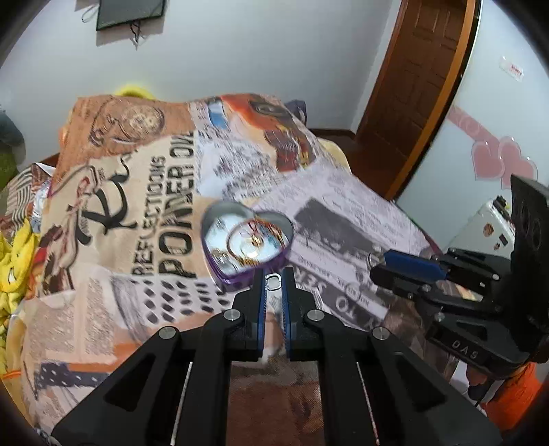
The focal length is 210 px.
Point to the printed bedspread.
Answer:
(137,213)

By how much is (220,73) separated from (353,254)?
4.503ft

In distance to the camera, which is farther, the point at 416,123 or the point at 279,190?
the point at 416,123

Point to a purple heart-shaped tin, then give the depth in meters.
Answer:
(247,240), 0.219 meters

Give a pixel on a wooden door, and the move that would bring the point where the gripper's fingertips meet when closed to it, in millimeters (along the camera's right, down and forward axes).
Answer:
(412, 86), offset (1178, -1196, 1120)

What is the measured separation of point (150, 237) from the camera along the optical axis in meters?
0.207

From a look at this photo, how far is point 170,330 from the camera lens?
0.216 ft

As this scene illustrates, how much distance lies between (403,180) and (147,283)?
1.318 metres

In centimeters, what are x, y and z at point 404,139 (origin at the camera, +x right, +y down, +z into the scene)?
(114.1, -72.1, 151.0)

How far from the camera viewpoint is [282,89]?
1.381 metres

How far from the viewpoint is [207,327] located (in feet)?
0.229

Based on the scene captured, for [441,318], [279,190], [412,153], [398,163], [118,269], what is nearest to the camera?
[441,318]

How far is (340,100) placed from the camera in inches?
66.92

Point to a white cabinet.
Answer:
(491, 223)

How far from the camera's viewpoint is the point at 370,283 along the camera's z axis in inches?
8.49

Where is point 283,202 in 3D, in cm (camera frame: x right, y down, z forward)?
(1.2, -2.6, 29.9)

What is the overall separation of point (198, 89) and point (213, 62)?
20.7 centimetres

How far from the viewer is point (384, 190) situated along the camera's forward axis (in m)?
1.551

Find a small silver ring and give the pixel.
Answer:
[273,280]

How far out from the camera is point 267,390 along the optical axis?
0.121 meters

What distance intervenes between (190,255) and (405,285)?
0.682ft

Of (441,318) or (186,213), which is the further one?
(186,213)
